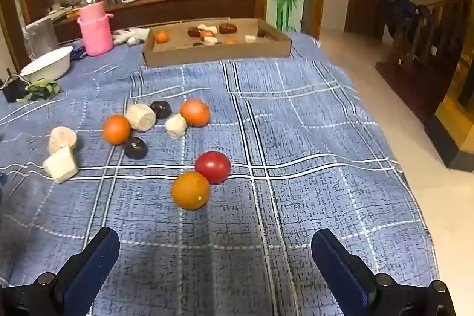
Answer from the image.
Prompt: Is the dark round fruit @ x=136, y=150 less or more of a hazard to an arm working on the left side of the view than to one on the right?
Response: more

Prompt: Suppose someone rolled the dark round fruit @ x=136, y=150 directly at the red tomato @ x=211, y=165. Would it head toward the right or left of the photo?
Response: right

